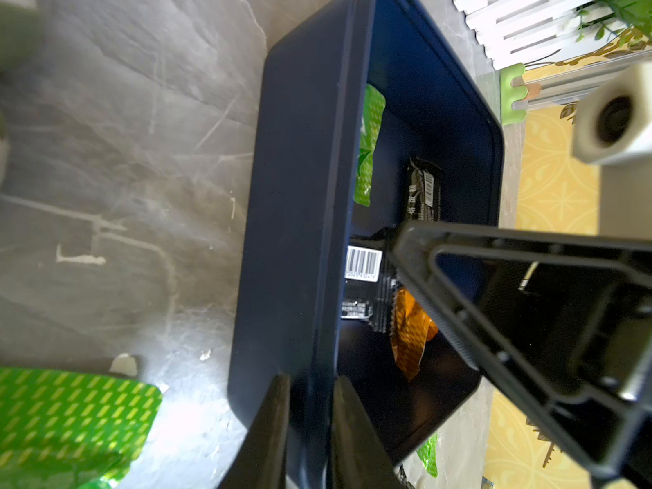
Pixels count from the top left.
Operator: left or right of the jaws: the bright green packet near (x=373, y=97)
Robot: right
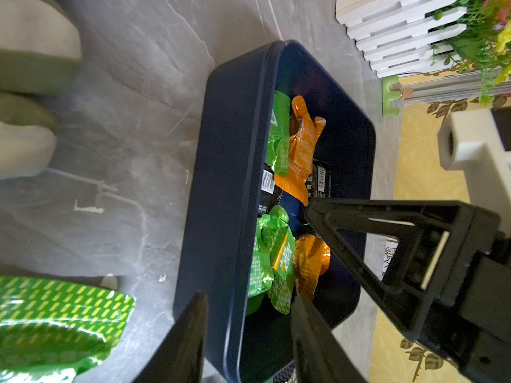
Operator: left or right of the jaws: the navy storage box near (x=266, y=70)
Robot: right
